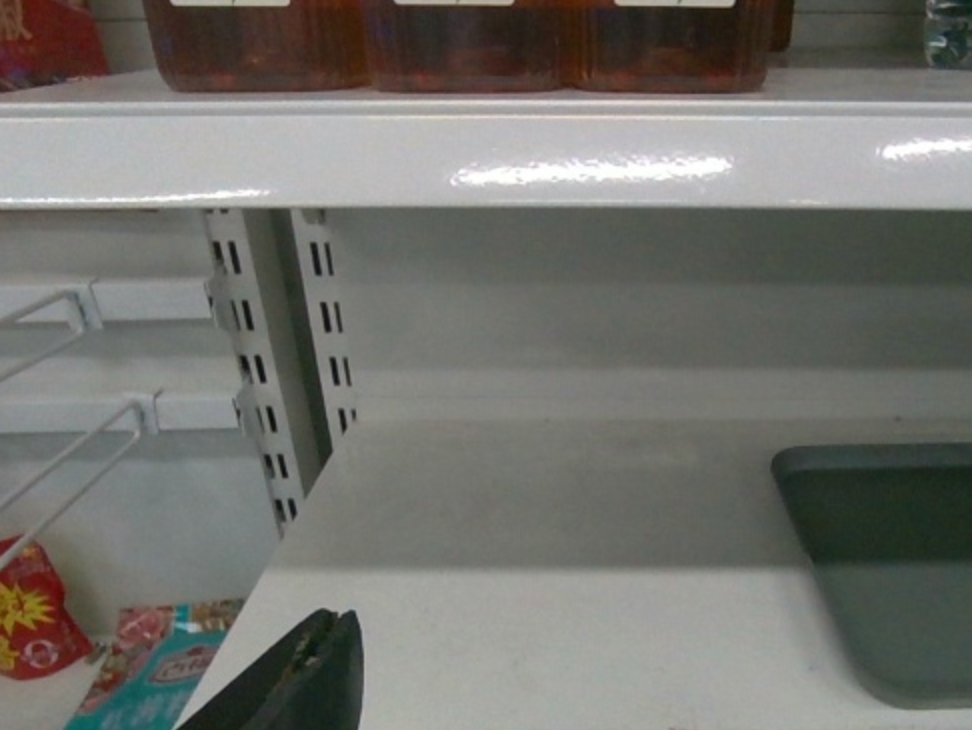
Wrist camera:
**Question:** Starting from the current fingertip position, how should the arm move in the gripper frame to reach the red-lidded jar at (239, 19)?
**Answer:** Left 0.134 m, up 0.056 m, forward 0.240 m

